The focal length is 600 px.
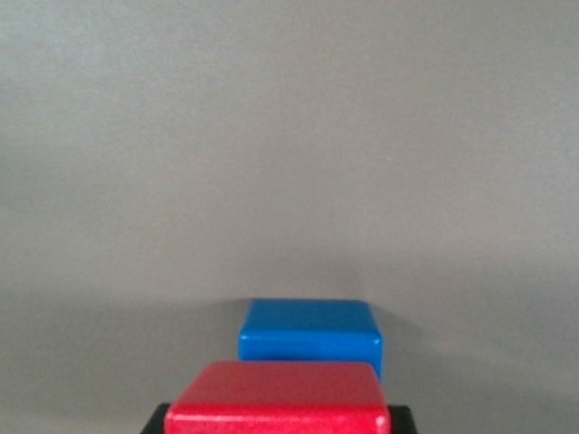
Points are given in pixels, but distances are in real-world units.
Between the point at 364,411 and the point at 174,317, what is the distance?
5.32 inches

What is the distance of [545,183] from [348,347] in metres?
0.114

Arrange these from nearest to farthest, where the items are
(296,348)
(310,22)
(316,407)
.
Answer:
(316,407)
(296,348)
(310,22)

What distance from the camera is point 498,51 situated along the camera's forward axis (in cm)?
23.9

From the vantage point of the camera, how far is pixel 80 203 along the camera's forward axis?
250 mm

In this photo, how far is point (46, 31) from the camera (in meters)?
0.244

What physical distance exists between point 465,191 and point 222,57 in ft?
0.373

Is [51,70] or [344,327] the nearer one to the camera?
[344,327]

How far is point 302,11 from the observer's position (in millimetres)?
240

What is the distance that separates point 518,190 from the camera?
244 millimetres

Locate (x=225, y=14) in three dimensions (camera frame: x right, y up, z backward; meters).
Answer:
(-0.025, 0.081, -0.241)

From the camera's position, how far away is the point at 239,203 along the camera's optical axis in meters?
0.248

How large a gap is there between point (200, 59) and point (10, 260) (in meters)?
0.115

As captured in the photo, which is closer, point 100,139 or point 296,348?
point 296,348

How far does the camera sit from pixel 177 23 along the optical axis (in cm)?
24.2

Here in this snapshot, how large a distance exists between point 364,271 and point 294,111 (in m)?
0.072

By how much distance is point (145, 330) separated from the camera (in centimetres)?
25.4

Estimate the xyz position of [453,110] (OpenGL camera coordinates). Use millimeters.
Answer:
(68, 44, -242)

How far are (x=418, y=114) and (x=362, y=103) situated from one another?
0.023 m

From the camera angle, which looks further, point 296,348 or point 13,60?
point 13,60

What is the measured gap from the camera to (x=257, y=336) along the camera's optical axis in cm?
20.5

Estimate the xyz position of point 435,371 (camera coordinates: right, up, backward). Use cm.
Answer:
(6.3, -6.7, -25.3)

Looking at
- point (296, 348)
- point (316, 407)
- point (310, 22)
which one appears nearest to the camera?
point (316, 407)
